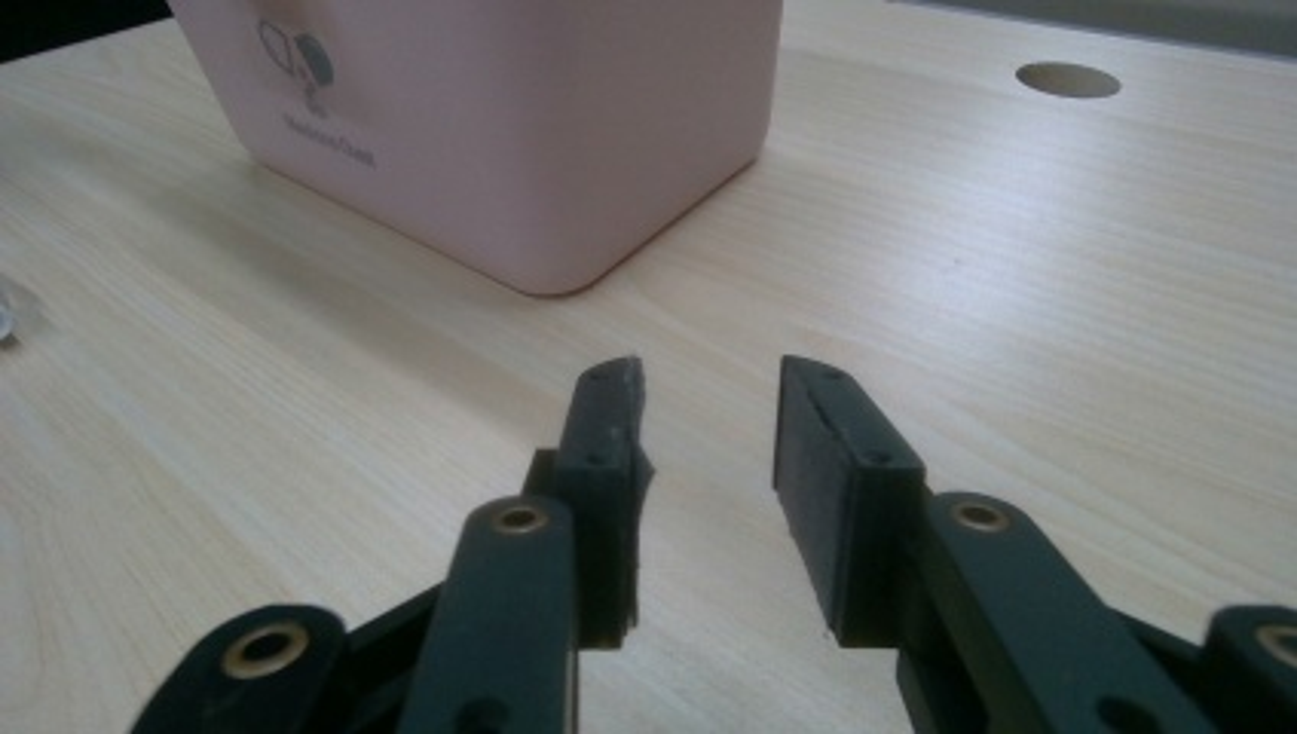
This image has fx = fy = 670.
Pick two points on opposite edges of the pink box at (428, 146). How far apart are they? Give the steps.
True size ≈ 22.7 cm
Edges: (249, 146), (757, 146)
Apparent size = 757 - 249 = 508 px
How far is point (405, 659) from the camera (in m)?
0.064
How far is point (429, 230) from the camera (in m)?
0.243
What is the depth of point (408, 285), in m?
0.237
